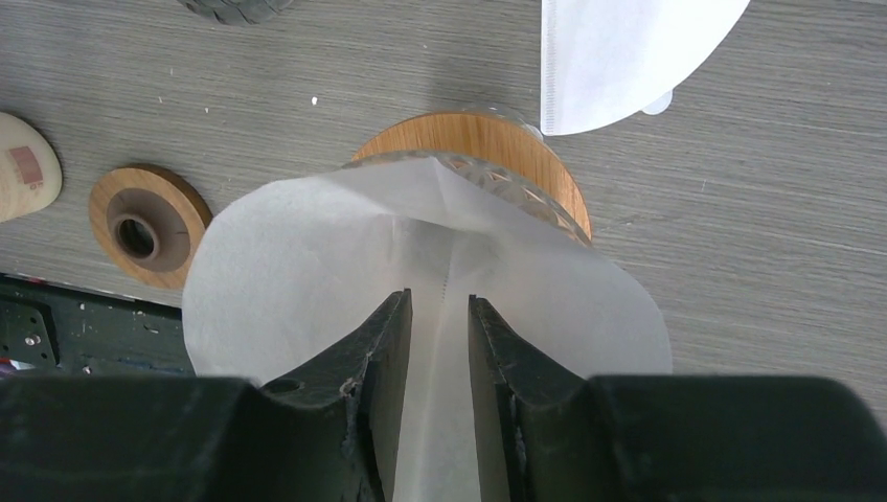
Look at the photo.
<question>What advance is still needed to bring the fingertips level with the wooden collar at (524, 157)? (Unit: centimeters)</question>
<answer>about 3.9 cm</answer>
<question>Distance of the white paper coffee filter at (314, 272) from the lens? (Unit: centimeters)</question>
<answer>about 11.6 cm</answer>
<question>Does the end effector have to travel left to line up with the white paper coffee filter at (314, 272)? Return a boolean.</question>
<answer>true</answer>
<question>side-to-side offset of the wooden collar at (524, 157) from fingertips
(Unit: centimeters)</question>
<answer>2.9 cm right</answer>
